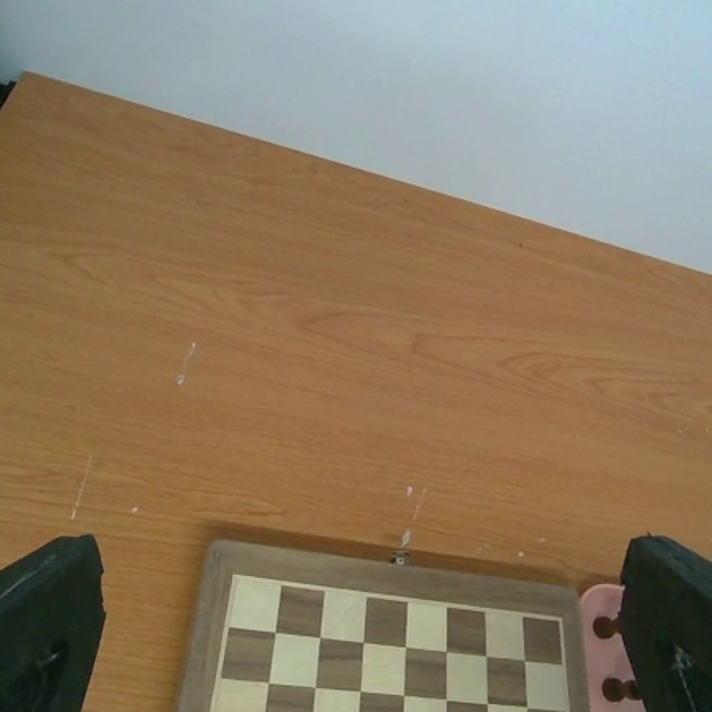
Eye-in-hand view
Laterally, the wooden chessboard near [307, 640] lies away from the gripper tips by 0.04 m to the left.
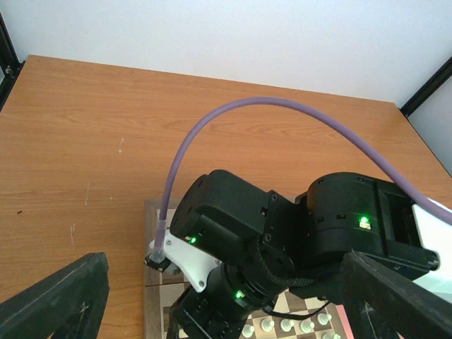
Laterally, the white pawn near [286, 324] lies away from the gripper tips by 0.09 m to the right.
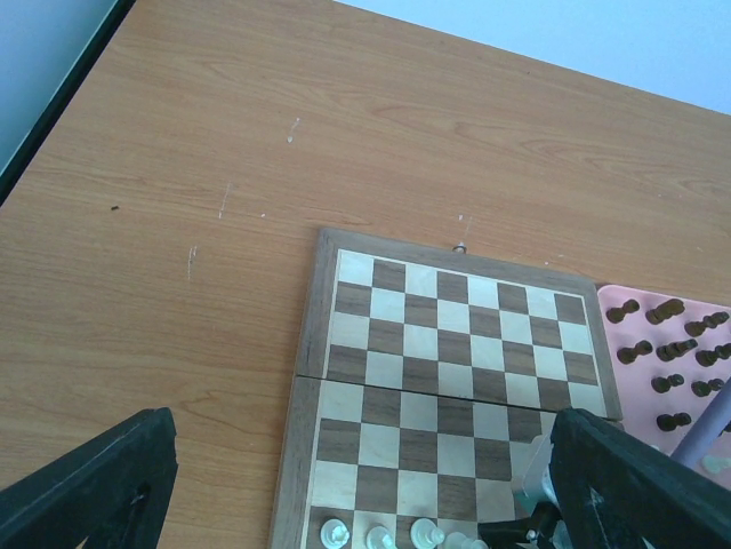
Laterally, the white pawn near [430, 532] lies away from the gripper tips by 0.05 m to the right.
